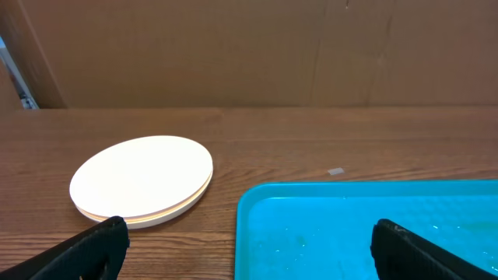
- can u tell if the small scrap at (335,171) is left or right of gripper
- Right
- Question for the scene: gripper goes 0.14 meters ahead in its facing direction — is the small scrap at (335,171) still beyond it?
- Yes
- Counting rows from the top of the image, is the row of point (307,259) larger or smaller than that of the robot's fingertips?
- Larger
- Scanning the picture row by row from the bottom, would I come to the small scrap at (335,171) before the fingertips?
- No
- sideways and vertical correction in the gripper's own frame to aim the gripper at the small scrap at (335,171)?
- Right: 0.135 meters, down: 0.147 meters
